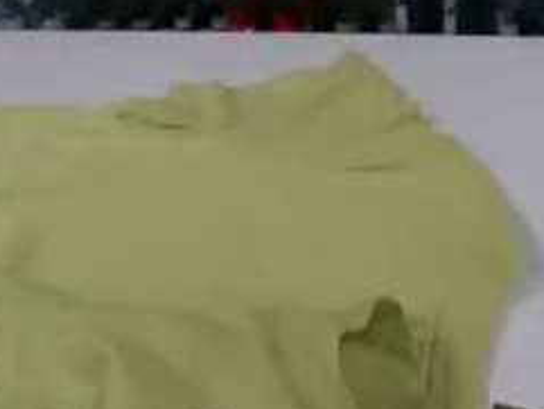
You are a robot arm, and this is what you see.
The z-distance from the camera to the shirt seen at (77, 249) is 386 mm.
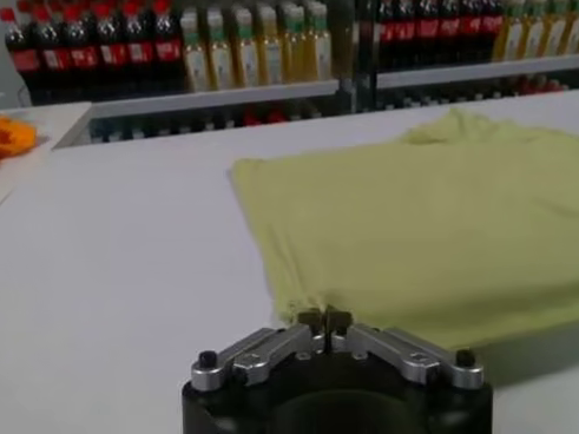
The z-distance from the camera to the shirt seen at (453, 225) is 366 mm.
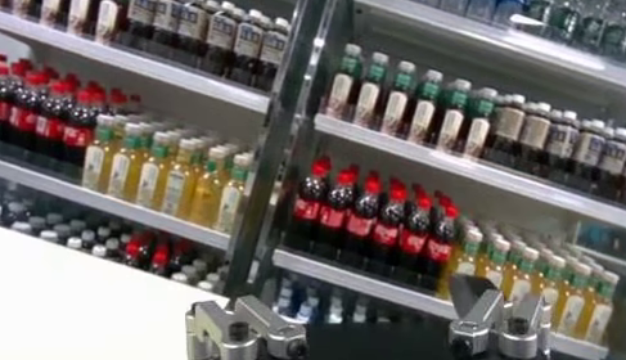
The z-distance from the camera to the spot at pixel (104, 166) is 1144 mm.
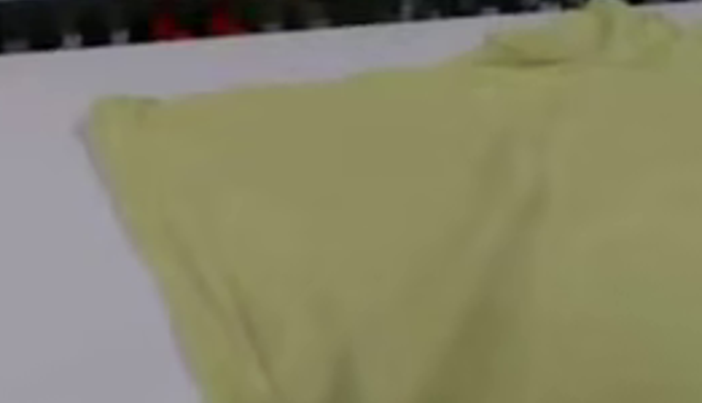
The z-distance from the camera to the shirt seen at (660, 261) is 417 mm.
